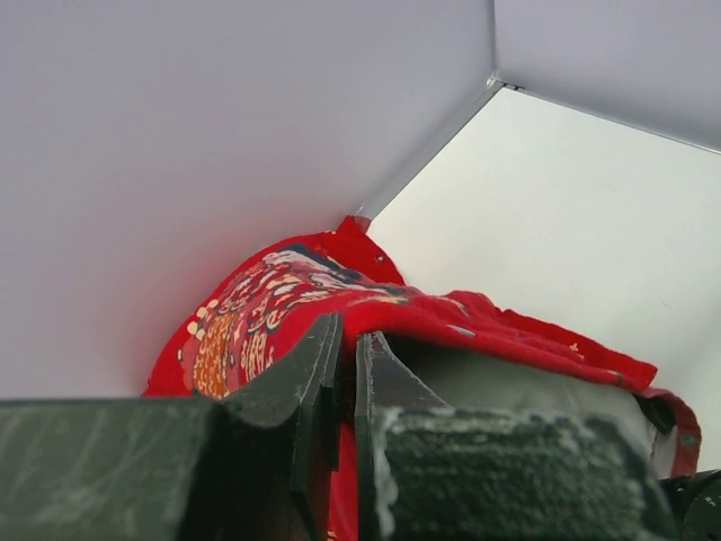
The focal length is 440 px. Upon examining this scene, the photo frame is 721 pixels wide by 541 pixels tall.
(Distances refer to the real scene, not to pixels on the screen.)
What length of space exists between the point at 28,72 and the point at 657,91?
0.912 meters

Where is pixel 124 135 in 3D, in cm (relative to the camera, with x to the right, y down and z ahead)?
(-27.9, -16.1, 50.7)

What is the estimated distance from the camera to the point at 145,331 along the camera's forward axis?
0.663 m

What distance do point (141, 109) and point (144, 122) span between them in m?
0.015

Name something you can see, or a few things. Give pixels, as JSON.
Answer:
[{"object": "pillowcase", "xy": [282, 304]}]

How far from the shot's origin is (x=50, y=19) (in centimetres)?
41.2

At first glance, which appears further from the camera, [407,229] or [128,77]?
[407,229]

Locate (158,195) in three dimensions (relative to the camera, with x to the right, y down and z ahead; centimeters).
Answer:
(-27.0, -10.3, 57.2)

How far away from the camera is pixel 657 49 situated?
0.710m

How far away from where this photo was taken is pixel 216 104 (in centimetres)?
56.6

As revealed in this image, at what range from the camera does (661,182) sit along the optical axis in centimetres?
72.9

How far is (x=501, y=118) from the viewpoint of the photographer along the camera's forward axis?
904 millimetres

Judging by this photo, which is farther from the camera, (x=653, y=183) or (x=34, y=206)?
(x=653, y=183)

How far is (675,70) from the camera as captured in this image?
0.718 meters

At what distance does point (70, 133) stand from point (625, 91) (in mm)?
887

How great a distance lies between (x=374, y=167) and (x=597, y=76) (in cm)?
45.2

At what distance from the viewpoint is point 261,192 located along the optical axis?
68.8 cm
